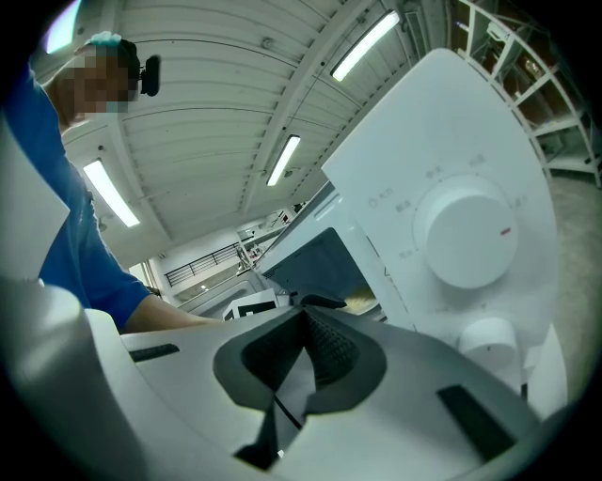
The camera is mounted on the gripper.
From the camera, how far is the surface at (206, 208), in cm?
264
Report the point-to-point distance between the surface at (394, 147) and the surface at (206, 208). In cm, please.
337
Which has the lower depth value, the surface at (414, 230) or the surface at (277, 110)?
surface at (414, 230)
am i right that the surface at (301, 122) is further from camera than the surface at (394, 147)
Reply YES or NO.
YES
